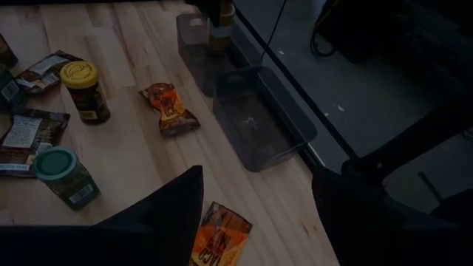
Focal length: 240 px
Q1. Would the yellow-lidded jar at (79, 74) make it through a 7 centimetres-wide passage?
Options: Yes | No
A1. Yes

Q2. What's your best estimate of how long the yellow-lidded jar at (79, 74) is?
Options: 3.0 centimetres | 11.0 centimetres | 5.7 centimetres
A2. 11.0 centimetres

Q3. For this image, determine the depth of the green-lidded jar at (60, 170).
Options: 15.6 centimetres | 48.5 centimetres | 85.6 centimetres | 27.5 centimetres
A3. 27.5 centimetres

